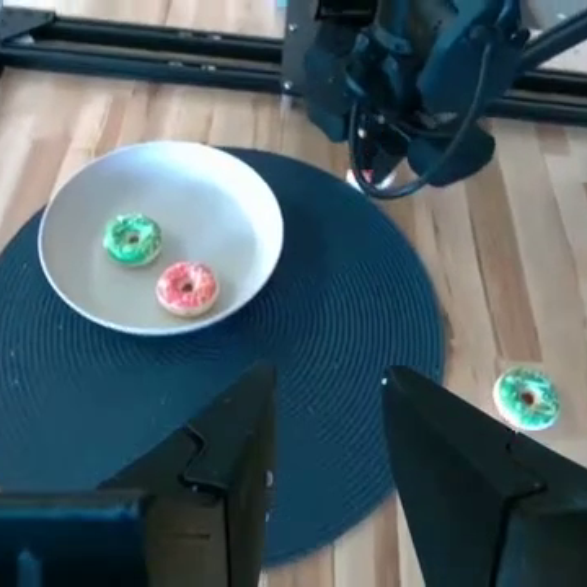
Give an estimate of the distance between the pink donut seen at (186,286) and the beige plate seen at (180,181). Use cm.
11.7cm
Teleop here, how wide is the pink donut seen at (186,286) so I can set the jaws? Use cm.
4.9cm
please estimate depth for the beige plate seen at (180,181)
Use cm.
48.4cm
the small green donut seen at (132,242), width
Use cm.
4.6cm
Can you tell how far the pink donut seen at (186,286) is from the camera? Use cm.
42.2cm
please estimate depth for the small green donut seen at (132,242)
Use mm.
439mm
